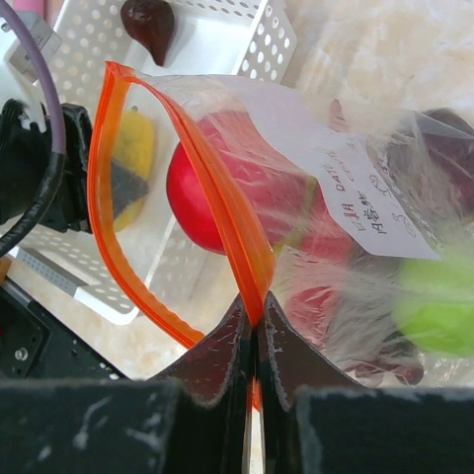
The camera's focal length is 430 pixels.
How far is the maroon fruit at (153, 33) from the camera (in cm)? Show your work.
True size ≈ 4.3 cm
Opposite edges: (128, 33), (173, 33)
Apparent size = 173 - 128 = 45 px
Depth = focal length × true size / apparent size = 430 × 4.3 / 45 = 41.1 cm
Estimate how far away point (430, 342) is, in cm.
27.0
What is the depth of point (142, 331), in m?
0.419
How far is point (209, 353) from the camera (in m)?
0.090
